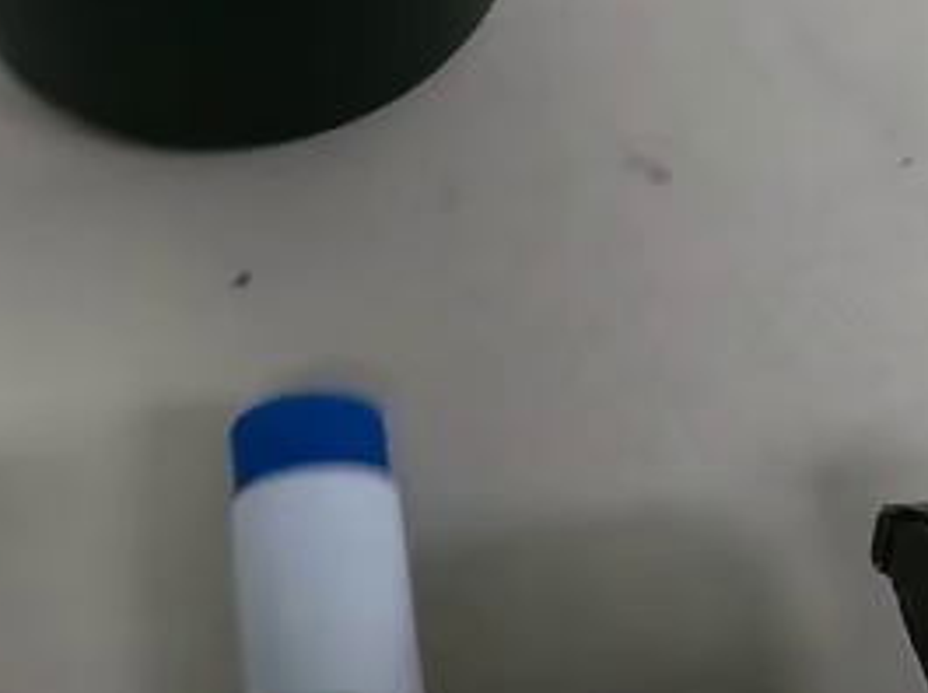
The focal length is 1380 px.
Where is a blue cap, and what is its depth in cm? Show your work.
Location: (306, 428)
Edges: (234, 446), (383, 427)
Apparent size = √((383 − 234)² + (446 − 427)²) = 150 px
Real size ≈ 1.3 cm
Depth = focal length × real size / apparent size = 1380 × 1.3 / 150 = 12.0 cm
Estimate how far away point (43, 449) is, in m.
0.129
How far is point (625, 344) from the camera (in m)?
0.132
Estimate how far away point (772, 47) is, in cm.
14.6
